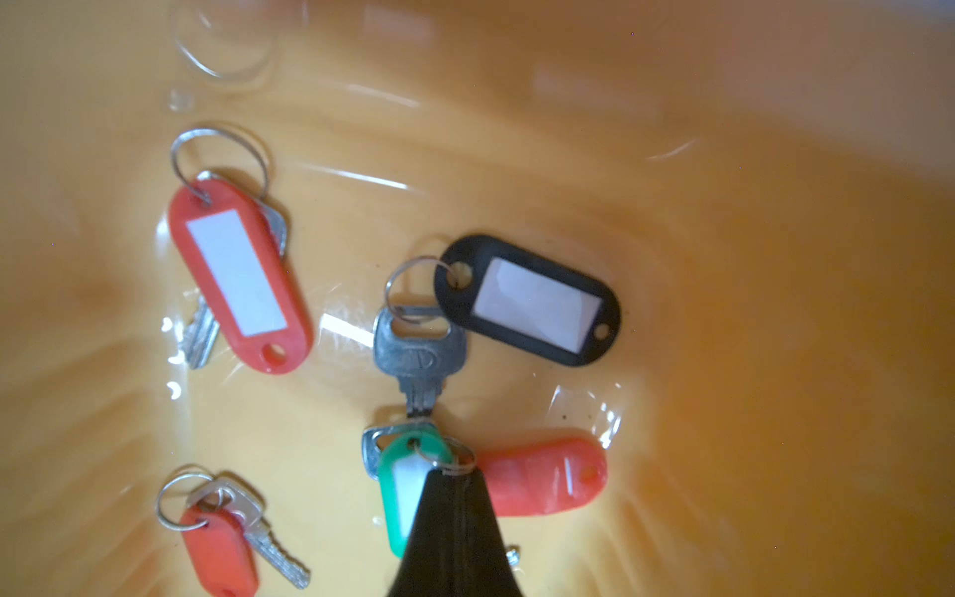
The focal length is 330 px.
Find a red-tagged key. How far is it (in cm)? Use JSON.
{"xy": [224, 241], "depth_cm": 8.1}
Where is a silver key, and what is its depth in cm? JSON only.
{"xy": [243, 504], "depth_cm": 11.5}
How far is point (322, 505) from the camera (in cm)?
11.5
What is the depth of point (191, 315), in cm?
9.2
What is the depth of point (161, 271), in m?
0.088
